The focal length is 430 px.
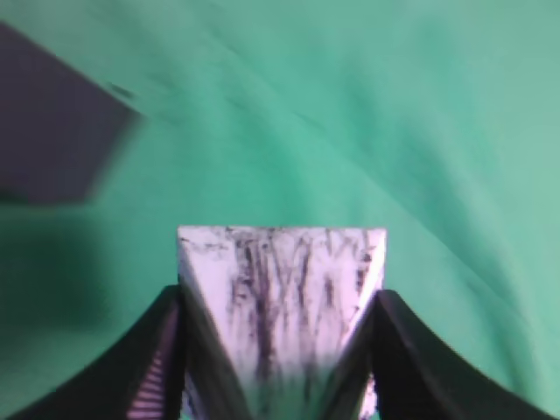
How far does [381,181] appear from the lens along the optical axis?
0.272m

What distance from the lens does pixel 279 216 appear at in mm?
266

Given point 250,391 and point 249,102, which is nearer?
point 250,391

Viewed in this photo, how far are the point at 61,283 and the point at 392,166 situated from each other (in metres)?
0.210

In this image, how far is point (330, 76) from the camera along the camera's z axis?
0.270 meters

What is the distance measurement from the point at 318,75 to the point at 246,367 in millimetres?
205

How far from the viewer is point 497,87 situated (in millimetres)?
278

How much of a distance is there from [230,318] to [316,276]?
0.024m

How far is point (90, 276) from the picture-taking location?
251 millimetres

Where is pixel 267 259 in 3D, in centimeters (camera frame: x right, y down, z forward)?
(-0.4, 1.7, 11.3)

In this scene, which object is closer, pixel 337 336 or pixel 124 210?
pixel 337 336

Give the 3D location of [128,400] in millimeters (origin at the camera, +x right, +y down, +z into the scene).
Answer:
(-24, 32, 68)

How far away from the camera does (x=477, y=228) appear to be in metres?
0.276

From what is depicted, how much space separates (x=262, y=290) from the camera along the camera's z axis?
110 millimetres

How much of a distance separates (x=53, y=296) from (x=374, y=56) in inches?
9.47

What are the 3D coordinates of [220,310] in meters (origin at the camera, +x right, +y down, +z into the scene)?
(-0.015, 0.029, 0.107)

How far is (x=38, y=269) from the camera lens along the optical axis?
0.249 m

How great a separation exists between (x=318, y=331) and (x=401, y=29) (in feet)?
0.744

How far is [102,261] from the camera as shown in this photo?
0.827ft

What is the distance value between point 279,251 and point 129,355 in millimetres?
46

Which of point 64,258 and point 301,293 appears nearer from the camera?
point 301,293
